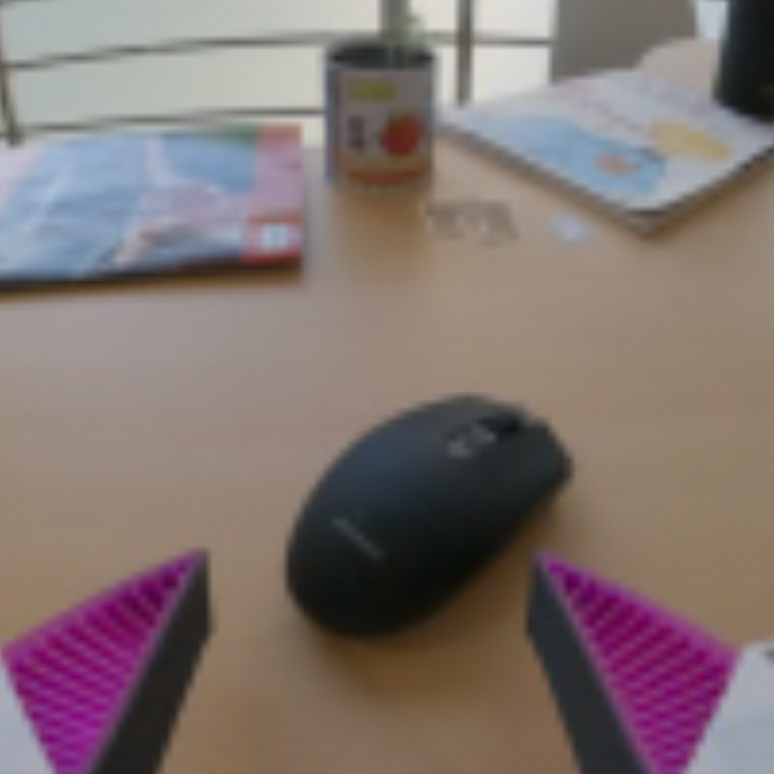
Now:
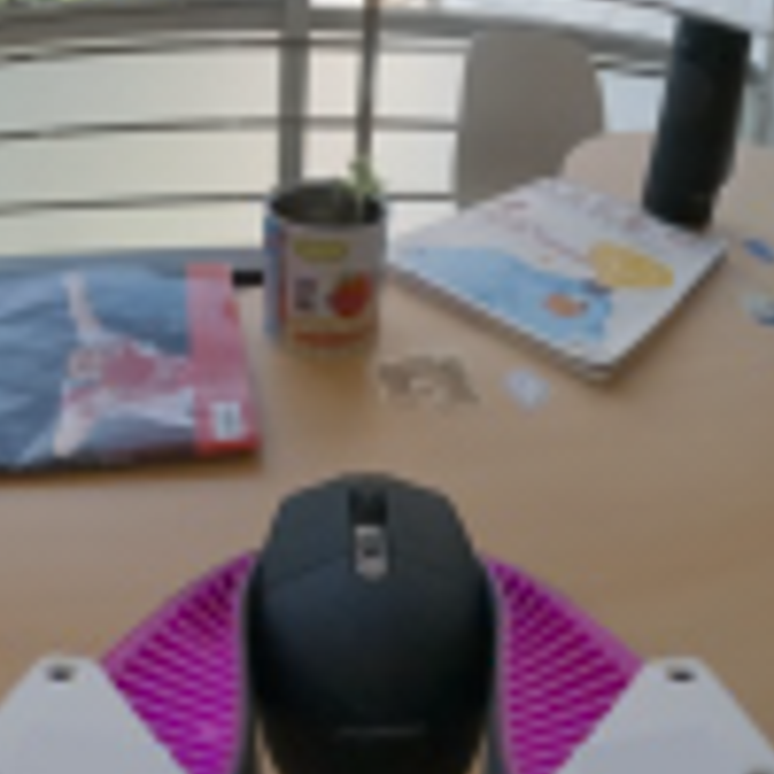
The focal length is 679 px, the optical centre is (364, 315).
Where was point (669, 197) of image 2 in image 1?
[738, 88]
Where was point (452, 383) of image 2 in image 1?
[497, 221]
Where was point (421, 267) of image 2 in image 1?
[482, 128]
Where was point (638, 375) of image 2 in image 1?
[684, 232]
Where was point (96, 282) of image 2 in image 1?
[174, 140]
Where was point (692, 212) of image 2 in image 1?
[762, 106]
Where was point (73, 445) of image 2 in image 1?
[131, 257]
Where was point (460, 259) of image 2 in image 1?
[521, 124]
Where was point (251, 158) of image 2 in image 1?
hidden
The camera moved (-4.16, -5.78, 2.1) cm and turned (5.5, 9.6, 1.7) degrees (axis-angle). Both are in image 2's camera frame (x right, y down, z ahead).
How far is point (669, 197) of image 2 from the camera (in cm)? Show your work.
Match in image 1: (738, 88)
Lens distortion: too large to triangulate
Depth by eye ≈ 62.0 cm
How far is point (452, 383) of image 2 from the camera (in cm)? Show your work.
Match in image 1: (497, 221)
Lens distortion: small
Corrected for the turn = (497, 221) rotated by (-5.5, -9.6, -1.7) degrees = (379, 286)
Parallax in y = 286 − 383 = -97 px
Pixels from centre = 286 − 315 = -29 px
Depth = (focal length × move down − pixels from centre × move ahead) ÷ parallax = (679 × (-5.78) − (-29) × 2.1) ÷ (-97) = (-3924.62 − (-60.9)) ÷ (-97) = -3863.72 ÷ (-97) = 39.8 cm
